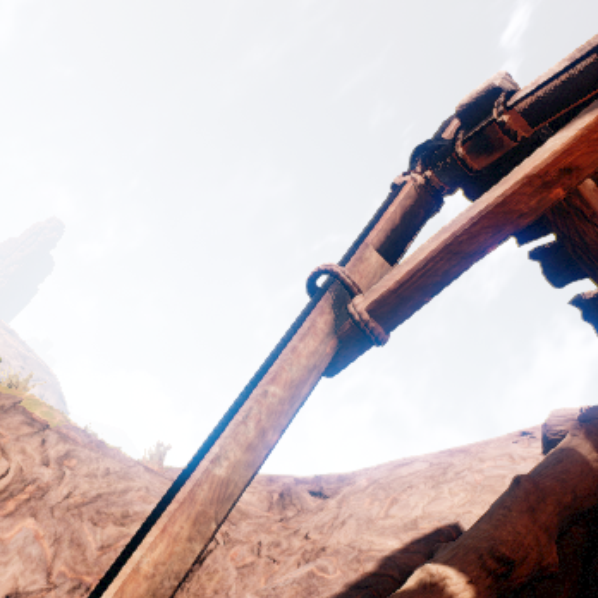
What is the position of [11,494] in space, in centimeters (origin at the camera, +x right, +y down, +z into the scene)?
(-219, 149, 379)

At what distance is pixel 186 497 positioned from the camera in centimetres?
231

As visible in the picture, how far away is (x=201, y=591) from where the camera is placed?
4.09m

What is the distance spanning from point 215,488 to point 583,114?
2323mm

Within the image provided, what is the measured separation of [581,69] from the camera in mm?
2772

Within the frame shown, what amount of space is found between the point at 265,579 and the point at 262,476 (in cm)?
209

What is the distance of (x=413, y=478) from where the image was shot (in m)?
6.22

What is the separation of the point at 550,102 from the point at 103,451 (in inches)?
172

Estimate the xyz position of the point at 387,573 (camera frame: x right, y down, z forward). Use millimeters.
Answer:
(497, 1599, 3143)

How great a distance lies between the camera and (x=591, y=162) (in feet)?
8.64

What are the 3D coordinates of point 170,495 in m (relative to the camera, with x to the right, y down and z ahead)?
(-0.59, 0.90, 2.37)

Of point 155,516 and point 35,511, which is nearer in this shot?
point 155,516

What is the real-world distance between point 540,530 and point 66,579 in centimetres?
307

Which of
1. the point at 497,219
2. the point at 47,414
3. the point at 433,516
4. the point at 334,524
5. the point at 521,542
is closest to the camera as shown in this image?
the point at 497,219

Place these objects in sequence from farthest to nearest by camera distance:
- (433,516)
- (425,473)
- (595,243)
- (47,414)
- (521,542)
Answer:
(425,473)
(47,414)
(433,516)
(595,243)
(521,542)

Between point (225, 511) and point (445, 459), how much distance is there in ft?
15.6

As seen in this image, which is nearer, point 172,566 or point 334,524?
point 172,566

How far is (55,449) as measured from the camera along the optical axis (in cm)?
454

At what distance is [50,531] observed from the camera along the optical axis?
375cm

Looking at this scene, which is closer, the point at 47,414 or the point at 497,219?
the point at 497,219

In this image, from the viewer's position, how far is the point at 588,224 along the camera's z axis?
11.3ft

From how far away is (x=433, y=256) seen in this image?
2.76 metres

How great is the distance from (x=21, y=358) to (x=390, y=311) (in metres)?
82.0
